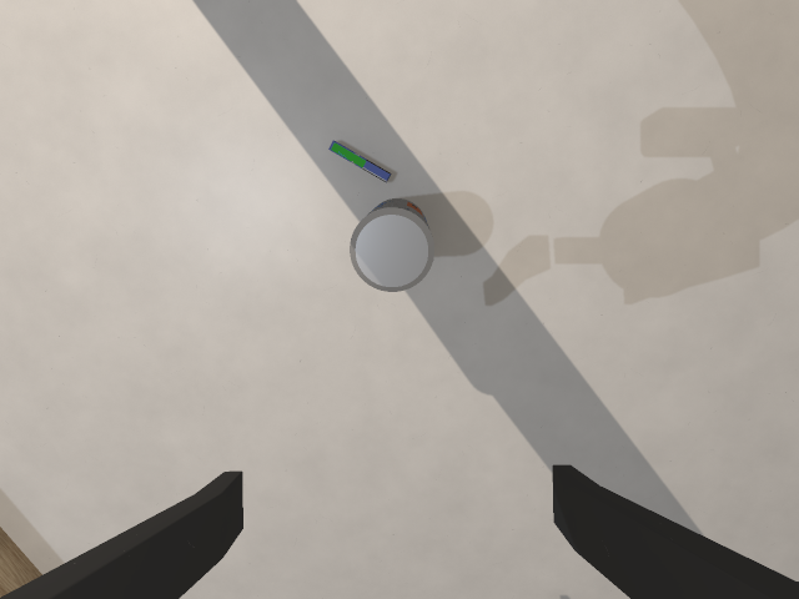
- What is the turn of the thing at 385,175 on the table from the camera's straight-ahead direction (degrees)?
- ~65°
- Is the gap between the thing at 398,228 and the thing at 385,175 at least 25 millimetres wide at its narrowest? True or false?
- false
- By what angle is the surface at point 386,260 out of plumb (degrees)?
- ~90°
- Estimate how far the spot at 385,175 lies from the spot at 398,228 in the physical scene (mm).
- ~124 millimetres
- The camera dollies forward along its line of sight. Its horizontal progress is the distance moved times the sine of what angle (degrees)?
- ~15°
